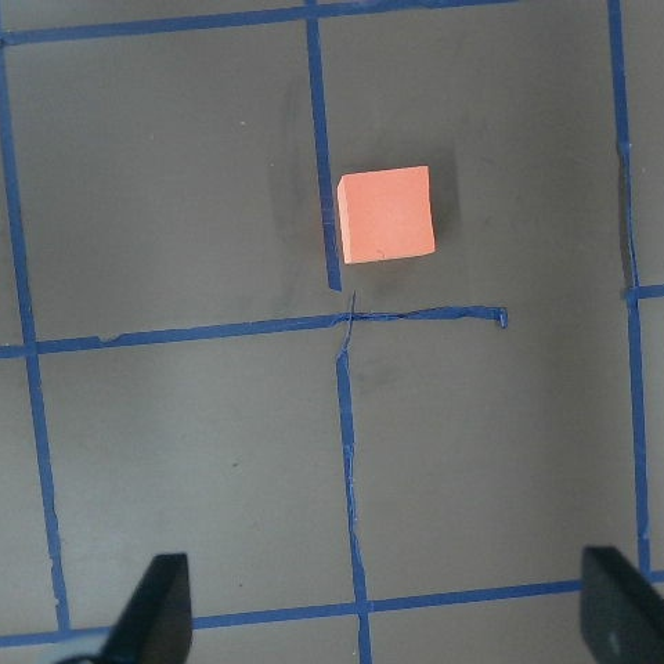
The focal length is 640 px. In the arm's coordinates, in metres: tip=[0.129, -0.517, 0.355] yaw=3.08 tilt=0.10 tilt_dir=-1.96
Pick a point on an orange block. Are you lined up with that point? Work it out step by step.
Orange block: pixel (383, 204)
Where the gripper would land: (338, 401)
Gap right in the image ≈ 0.033 m
Gap up in the image ≈ 0.146 m
Image right, in the arm's axes = (cos(yaw), sin(yaw)) = (cos(3.08), sin(3.08)) = (-0.998, 0.062)
Image up, in the arm's axes = (-sin(yaw), cos(yaw)) = (-0.062, -0.998)
Move = gap right × image right + gap up × image up = 0.033 × (-0.998, 0.062) + 0.146 × (-0.062, -0.998) = (-0.042, -0.144) m
Target = tip + move = (0.129, -0.517) + (-0.042, -0.144) = (0.087, -0.661) m
Length of the move = √((-0.042)² + (-0.144)²) = 0.150 m
Lined up (within 0.02 m)? 0.150 ≥ 0.02, so no
